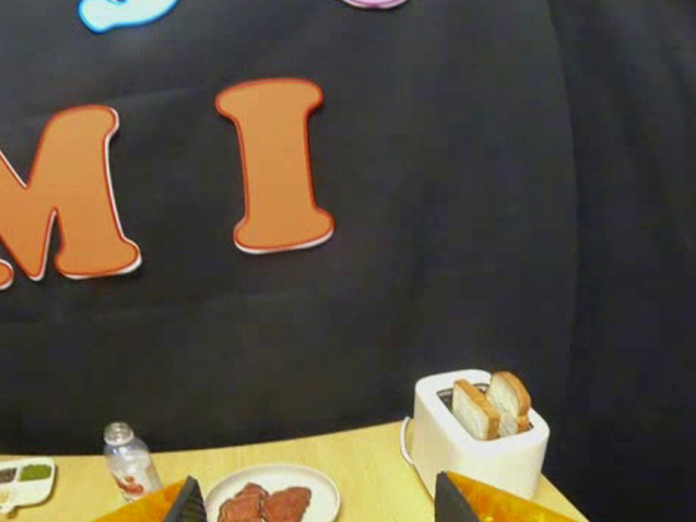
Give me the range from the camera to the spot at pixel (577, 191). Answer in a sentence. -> The estimated depth of the spot at pixel (577, 191) from the camera is 0.810 m.
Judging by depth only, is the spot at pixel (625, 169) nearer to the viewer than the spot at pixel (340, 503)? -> No.
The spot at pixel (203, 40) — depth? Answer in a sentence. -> The distance from the camera to the spot at pixel (203, 40) is 0.659 m.
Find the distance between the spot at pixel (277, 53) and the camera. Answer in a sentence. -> In camera coordinates, the spot at pixel (277, 53) has a depth of 0.687 m.
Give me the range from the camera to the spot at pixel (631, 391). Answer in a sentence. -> Relative to the camera, the spot at pixel (631, 391) sits at a depth of 0.729 m.
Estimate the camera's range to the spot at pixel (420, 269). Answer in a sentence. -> The range from the camera to the spot at pixel (420, 269) is 0.810 m.
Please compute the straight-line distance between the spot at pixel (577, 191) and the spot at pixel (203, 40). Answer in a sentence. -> Between the spot at pixel (577, 191) and the spot at pixel (203, 40), the distance is 0.724 m.
